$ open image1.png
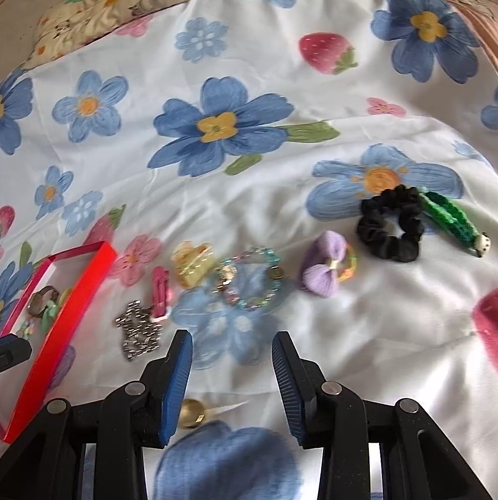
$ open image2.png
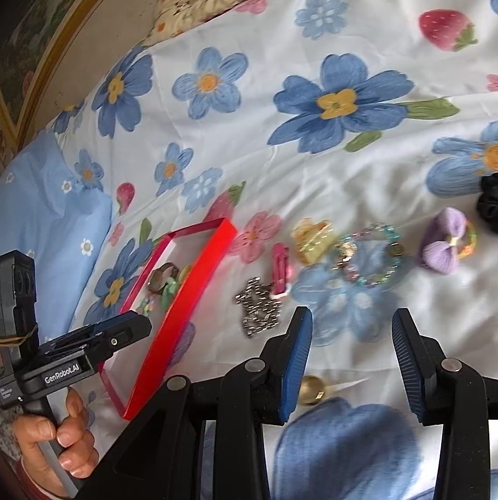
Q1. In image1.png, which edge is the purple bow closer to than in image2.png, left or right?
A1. left

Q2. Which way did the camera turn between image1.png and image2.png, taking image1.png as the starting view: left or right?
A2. left

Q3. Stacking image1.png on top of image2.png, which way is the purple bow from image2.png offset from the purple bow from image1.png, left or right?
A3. right

